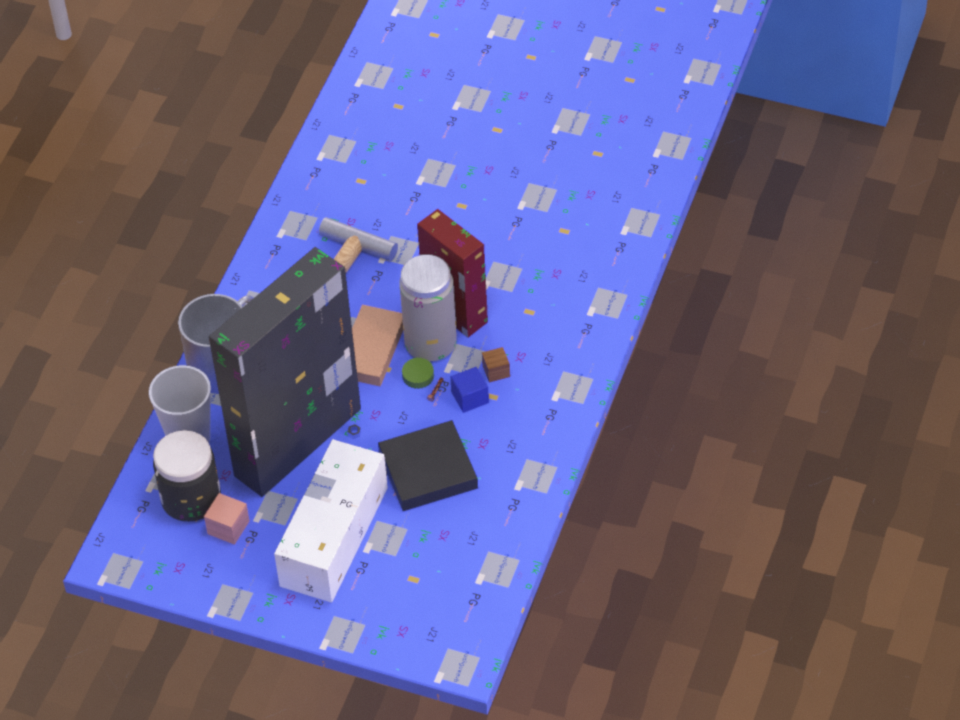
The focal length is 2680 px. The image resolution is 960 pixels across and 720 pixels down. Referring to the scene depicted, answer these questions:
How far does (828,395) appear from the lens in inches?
172.79

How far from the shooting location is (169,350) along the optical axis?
449.1 centimetres

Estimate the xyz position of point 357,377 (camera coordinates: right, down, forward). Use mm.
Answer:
(-159, 23, 3478)

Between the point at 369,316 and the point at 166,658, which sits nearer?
the point at 369,316

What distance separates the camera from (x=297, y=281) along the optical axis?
3288 mm

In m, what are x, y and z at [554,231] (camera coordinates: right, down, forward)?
(0.103, -0.178, 3.711)

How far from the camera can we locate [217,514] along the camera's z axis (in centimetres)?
339.0

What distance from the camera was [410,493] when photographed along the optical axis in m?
3.417

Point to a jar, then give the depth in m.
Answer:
[428,307], 3.481 m

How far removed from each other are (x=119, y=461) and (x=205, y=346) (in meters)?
0.925

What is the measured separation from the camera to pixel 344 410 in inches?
137.73

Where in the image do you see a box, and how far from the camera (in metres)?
[287,371], 3.328 metres

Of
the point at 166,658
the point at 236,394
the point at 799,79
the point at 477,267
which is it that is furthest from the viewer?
the point at 799,79

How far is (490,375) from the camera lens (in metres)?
3.542

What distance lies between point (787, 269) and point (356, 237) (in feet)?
3.653

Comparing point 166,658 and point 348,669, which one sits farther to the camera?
point 166,658

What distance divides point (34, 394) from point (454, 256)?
120.6 centimetres

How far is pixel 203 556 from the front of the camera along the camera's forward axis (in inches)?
133.82

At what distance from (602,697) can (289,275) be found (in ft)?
3.489
